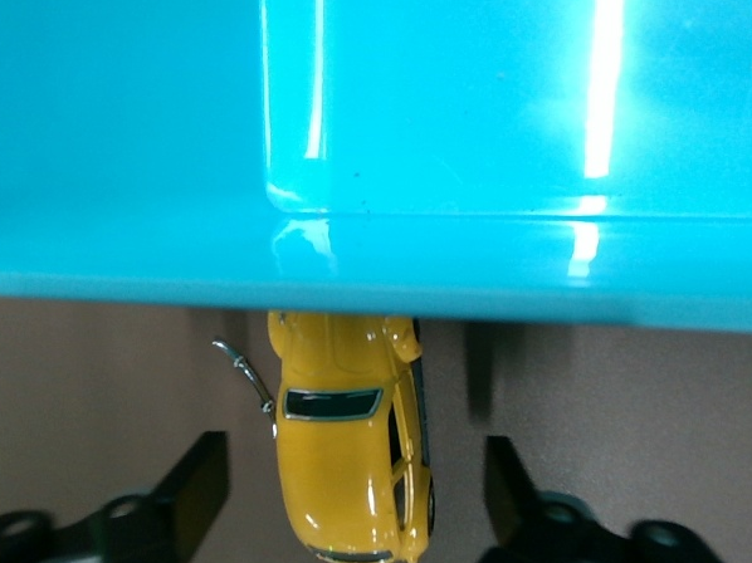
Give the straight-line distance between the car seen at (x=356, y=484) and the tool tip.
26 millimeters
